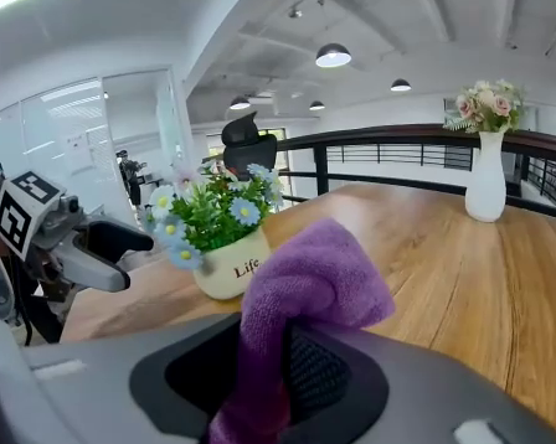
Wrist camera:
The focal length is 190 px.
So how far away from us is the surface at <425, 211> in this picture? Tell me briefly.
The estimated depth of the surface at <425, 211> from the camera is 422 millimeters.
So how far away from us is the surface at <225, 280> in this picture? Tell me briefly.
The estimated depth of the surface at <225, 280> from the camera is 238 millimeters.
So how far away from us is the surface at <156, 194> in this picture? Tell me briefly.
The estimated depth of the surface at <156, 194> from the camera is 169 millimeters.
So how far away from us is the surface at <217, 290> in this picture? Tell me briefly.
The estimated depth of the surface at <217, 290> from the camera is 242 millimeters.
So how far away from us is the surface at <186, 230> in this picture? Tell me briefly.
The estimated depth of the surface at <186, 230> from the camera is 183 millimeters.
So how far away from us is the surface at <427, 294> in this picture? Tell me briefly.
The estimated depth of the surface at <427, 294> from the camera is 202 millimeters.
